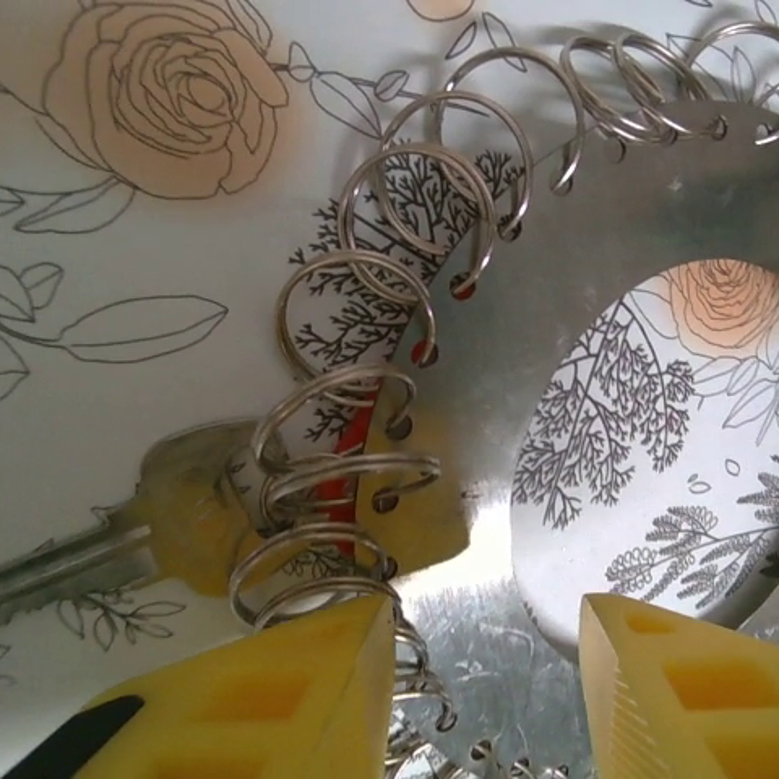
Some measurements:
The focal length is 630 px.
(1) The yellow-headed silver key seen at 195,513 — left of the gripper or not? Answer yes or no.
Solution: Yes
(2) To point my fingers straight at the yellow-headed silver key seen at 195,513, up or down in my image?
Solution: The gripper, to aim squarely at the yellow-headed silver key seen at 195,513, must move in the image up.
